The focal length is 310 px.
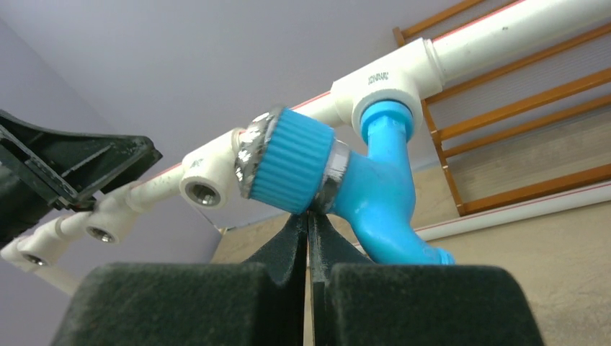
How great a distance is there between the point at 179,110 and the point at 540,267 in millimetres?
740

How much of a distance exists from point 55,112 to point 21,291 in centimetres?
37.7

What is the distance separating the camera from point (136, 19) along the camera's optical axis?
60.2 cm

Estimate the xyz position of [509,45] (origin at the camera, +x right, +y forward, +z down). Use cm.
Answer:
(10.3, 16.1, -6.9)

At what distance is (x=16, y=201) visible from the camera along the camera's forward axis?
0.28 meters

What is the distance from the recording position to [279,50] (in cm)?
59.1

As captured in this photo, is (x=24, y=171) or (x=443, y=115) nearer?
(x=24, y=171)

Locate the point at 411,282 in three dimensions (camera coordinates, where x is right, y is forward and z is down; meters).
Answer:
(0.011, 0.034, 0.011)

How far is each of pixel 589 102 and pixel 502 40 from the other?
1.881ft

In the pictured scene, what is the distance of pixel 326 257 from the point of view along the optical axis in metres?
0.08

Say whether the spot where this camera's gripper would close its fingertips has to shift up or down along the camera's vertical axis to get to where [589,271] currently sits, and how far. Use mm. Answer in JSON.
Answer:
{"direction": "down", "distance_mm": 103}

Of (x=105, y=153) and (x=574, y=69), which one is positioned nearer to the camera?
(x=105, y=153)

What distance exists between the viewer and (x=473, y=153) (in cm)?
64.7

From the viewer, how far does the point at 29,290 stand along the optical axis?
551mm

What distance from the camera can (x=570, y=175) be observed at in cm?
48.4

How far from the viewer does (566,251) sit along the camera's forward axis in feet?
1.39

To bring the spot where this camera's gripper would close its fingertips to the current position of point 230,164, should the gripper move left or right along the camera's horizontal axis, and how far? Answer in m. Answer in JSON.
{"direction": "left", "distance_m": 0.061}

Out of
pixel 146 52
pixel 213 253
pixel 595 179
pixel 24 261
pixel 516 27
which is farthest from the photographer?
pixel 213 253

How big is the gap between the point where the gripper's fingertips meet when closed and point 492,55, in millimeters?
128

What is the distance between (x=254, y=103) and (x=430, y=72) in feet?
1.79

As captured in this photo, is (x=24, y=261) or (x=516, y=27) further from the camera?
(x=24, y=261)

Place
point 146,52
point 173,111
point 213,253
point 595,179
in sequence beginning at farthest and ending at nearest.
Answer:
point 213,253
point 173,111
point 146,52
point 595,179

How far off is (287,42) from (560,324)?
0.59 meters

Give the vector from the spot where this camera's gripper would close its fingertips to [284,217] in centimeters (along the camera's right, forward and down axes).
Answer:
(-7.0, 70.3, 9.1)

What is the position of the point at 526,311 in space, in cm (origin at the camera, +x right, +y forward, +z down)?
(2.2, 3.2, 1.4)

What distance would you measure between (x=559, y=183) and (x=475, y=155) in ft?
0.56

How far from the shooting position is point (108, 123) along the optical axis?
2.557 feet
